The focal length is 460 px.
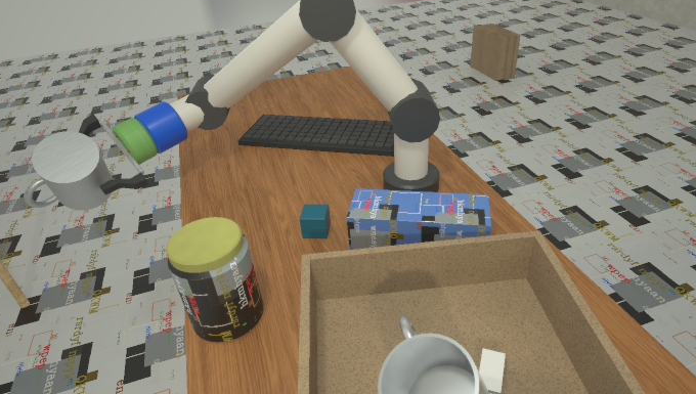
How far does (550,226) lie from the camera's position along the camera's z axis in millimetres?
1707

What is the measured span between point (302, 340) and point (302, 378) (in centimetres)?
4.3

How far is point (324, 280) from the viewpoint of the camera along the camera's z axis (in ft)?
1.913

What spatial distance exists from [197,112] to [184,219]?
19.0 cm

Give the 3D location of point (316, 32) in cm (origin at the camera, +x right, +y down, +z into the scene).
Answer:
(-4.1, -21.7, 60.7)

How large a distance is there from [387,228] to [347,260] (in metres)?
0.089

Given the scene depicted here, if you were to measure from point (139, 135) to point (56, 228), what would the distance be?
1.479 meters

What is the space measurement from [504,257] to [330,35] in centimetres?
36.8

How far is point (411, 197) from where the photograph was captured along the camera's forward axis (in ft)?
2.156

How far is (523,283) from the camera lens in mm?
597

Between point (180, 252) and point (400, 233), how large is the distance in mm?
282

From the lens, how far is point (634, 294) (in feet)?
4.632

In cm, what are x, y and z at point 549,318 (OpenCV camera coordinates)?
(24.2, 14.6, 54.5)

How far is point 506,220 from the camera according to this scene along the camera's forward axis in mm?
712

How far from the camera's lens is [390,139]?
92.3cm

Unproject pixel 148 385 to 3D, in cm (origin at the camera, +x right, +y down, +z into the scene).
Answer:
(-55.0, 52.1, 128.7)

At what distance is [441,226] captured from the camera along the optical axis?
1.994 ft

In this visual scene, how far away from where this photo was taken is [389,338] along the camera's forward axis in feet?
1.784
